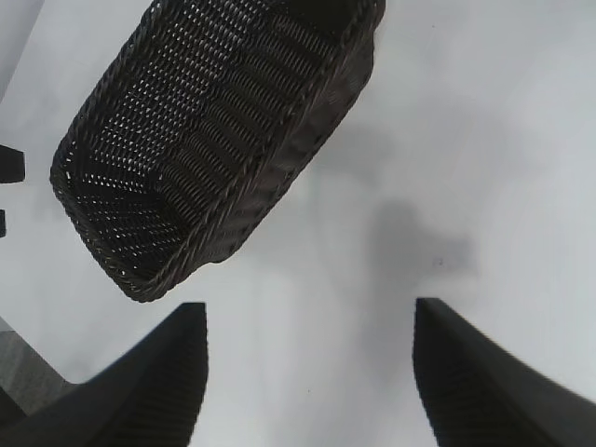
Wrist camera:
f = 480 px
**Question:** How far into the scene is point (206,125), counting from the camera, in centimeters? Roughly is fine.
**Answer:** Roughly 44 cm

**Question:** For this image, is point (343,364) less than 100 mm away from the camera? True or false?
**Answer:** False

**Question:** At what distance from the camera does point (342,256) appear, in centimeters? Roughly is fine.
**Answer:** Roughly 37 cm

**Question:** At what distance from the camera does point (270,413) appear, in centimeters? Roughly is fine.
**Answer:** Roughly 37 cm

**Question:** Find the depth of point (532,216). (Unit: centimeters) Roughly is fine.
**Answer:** Roughly 32 cm

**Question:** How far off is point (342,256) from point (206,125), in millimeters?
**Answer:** Roughly 176 mm

